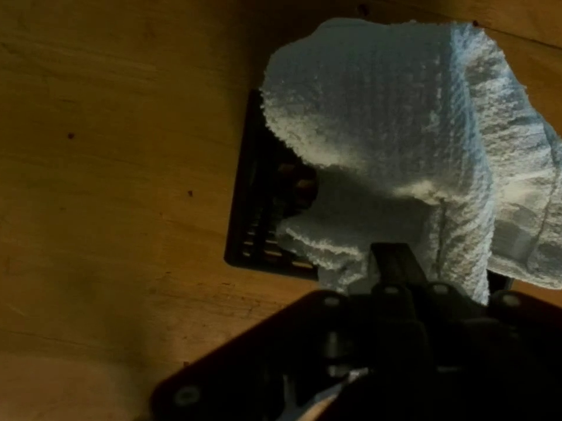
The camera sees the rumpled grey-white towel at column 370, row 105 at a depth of 17 centimetres.
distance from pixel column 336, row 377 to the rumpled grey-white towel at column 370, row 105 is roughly 10 centimetres
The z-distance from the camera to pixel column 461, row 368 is 10 centimetres.
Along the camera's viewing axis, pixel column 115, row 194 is 33 centimetres out.
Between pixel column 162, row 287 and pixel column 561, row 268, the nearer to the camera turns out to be pixel column 561, row 268.
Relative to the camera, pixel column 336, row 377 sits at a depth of 12 centimetres.
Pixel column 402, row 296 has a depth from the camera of 12 centimetres.
